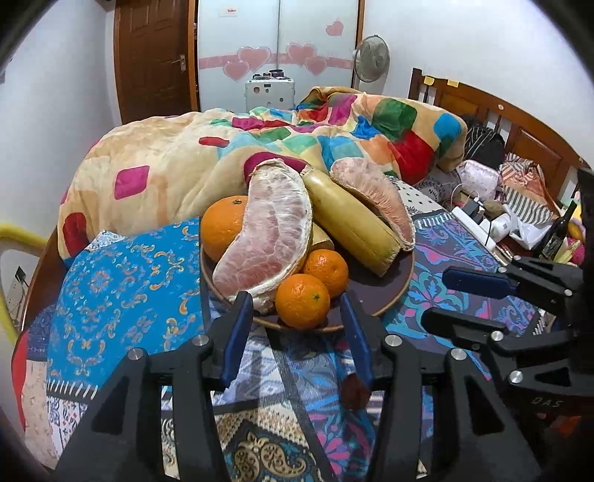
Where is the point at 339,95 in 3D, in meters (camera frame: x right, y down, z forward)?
(0.175, -0.607, 0.819)

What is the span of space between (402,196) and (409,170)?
0.326 m

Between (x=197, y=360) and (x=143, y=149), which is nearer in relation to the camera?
(x=197, y=360)

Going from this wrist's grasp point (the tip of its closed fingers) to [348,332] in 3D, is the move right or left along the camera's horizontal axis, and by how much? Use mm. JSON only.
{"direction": "right", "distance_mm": 24}

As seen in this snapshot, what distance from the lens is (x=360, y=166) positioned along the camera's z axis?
7.56 inches

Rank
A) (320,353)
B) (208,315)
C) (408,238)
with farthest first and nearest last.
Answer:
1. (408,238)
2. (208,315)
3. (320,353)

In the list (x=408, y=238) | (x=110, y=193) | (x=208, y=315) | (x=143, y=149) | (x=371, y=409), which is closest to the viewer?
(x=371, y=409)

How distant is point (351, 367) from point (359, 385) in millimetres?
20

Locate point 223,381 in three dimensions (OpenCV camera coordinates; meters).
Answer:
(-0.025, 0.047, 0.062)

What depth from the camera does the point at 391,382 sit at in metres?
0.057

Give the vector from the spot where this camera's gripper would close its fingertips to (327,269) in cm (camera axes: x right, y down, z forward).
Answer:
(2.0, -1.4, 2.2)

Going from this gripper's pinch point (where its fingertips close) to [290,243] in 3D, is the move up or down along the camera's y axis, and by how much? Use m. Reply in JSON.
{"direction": "up", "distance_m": 0.032}

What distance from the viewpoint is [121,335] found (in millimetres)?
138

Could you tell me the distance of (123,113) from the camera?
65.72 inches

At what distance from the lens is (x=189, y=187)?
1.343 feet

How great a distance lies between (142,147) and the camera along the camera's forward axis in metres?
0.471

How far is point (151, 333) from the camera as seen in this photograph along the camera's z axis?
0.145m

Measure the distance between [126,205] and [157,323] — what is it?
1.174 ft

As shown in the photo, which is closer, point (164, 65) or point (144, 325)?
point (144, 325)

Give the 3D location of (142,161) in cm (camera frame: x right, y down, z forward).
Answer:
(-37.1, -18.5, 43.0)

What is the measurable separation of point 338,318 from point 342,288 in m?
0.022

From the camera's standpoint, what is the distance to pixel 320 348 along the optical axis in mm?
146

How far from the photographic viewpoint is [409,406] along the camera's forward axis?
4.5cm

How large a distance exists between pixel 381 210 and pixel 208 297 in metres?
0.165

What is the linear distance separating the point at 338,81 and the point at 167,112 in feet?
5.922

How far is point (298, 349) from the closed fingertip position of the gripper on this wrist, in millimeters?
45

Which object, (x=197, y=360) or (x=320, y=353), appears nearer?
(x=197, y=360)
